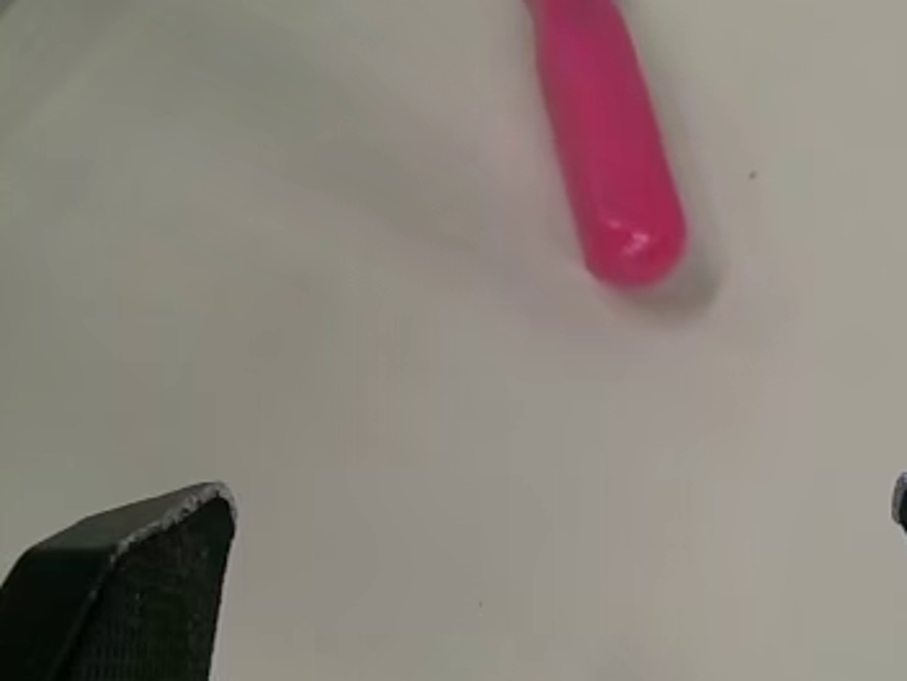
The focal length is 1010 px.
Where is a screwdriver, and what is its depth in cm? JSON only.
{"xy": [599, 107], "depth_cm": 20.3}
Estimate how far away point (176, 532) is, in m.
0.09
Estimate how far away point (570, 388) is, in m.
0.20
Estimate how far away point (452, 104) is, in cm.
22.0
